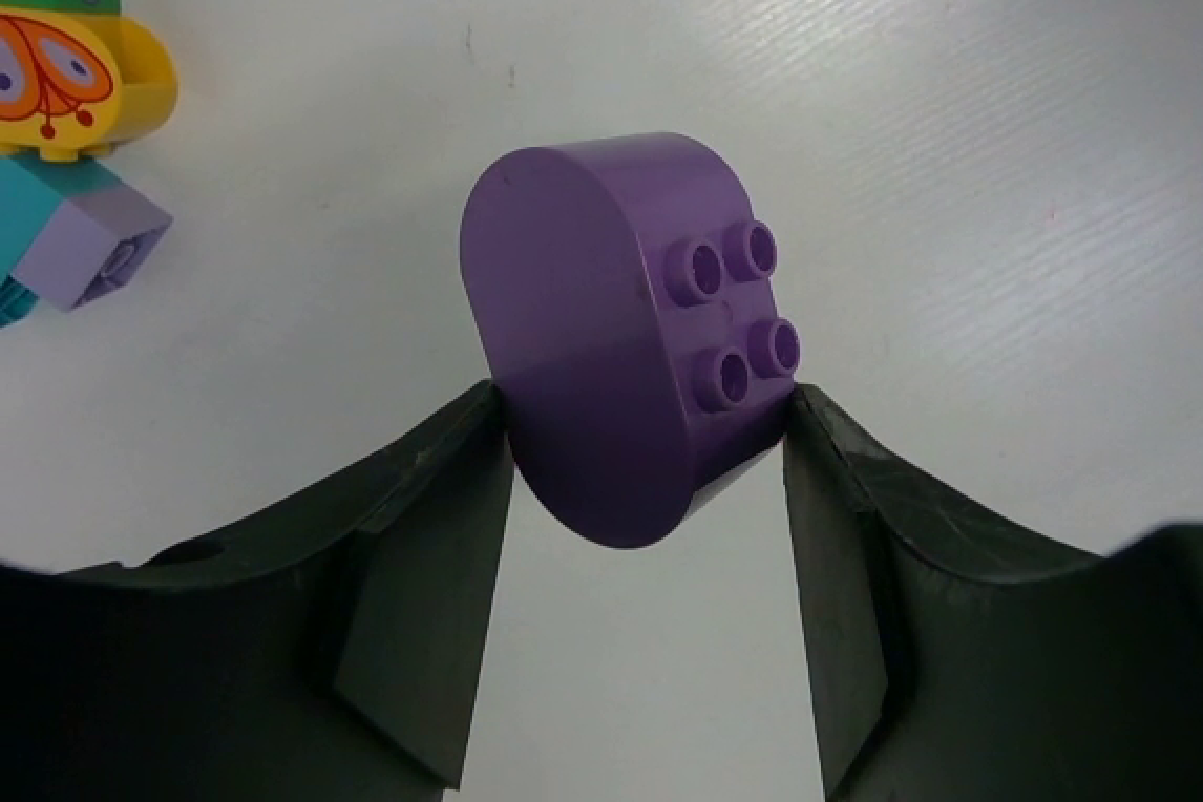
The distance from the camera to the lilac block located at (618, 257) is 11.5 centimeters.
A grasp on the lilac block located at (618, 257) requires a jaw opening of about 4.7 centimeters.
